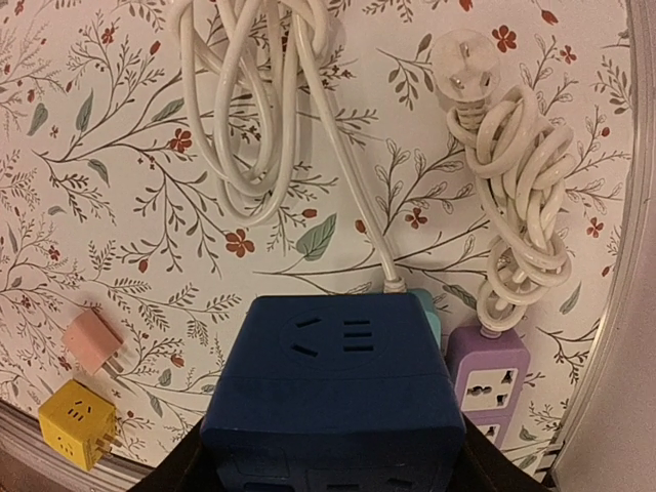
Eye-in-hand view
Between the point at (531,190) and the point at (117,419), the one closer to the camera is the point at (531,190).
The photo places the point at (439,94) at a depth of 7.1 inches.
The point at (530,333) sits 8.4 inches from the camera.
The point at (593,391) is at a depth of 9.1 inches.
The photo places the point at (235,424) at a depth of 2.6 inches.
The point at (164,259) sits 8.8 inches from the camera.
Measured in 3D, the distance from the point at (530,333) to the point at (439,94) is 6.7 inches.
